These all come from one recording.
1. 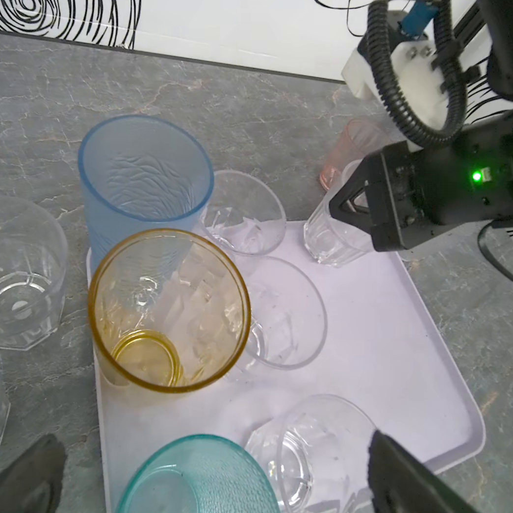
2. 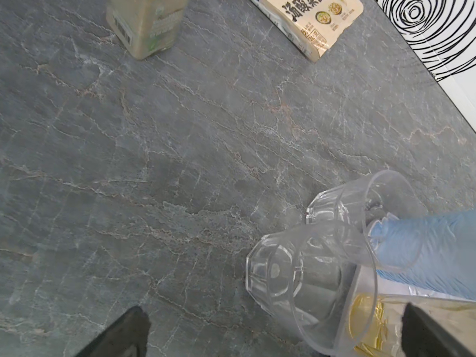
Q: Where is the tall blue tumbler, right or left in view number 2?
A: Right
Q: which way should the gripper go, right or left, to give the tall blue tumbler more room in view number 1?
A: Right
